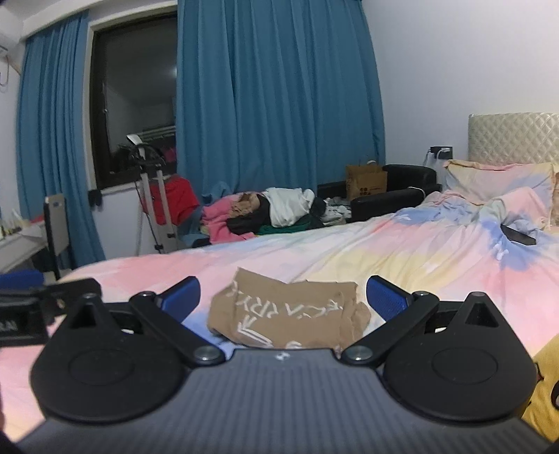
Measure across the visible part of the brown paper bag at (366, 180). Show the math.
Physical size ≈ 30.8 cm
Edges: (345, 183), (387, 179)
Size in pixels = √((387 − 345)² + (183 − 179)²) = 42 px
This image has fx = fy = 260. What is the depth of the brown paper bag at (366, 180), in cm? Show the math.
Depth = focal length × physical size / size in pixels = 260 × 30.8 / 42 = 190.7 cm
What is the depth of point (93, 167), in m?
1.607
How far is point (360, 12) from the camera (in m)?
1.850
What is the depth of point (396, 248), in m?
0.651
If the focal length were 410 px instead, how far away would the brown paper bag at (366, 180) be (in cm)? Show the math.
Depth = focal length × physical size / size in pixels = 410 × 30.8 / 42 = 300.7 cm
